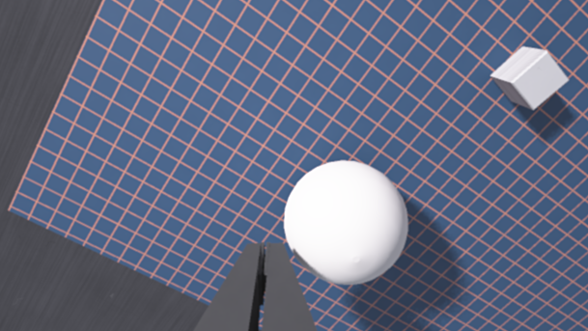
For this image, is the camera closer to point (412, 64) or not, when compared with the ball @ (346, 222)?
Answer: No.
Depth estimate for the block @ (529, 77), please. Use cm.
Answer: Approximately 14.9 cm.
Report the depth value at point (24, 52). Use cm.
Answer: Roughly 15.7 cm from the viewpoint.
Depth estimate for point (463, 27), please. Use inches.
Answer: Looks like 6.2 in.
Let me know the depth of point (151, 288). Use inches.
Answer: It's 8.2 in away.
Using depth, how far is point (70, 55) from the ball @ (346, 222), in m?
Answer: roughly 0.136 m
